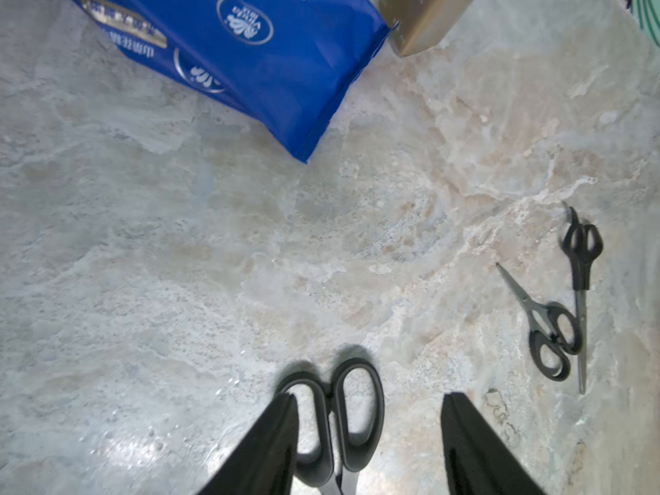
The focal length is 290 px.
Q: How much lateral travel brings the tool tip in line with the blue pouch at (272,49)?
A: left: 5.4 centimetres
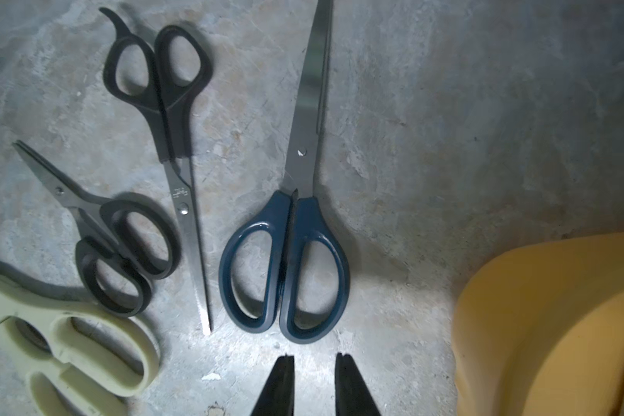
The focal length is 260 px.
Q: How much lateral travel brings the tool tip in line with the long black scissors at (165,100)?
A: left: 7.8 centimetres
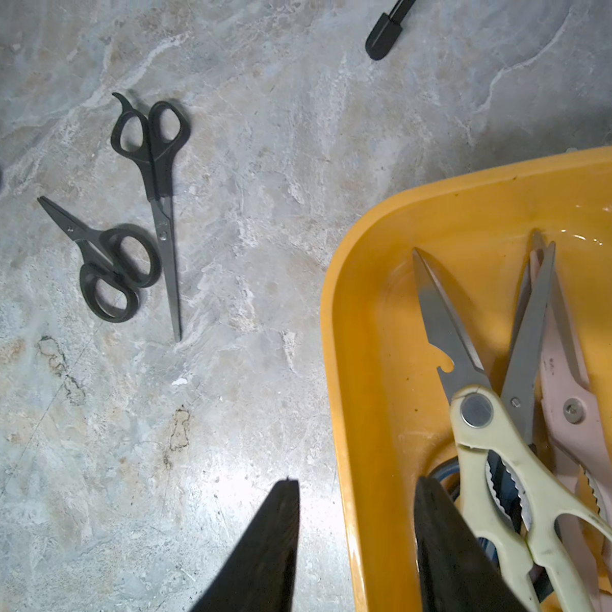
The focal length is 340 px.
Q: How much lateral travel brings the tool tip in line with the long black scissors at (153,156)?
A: left: 13.8 centimetres
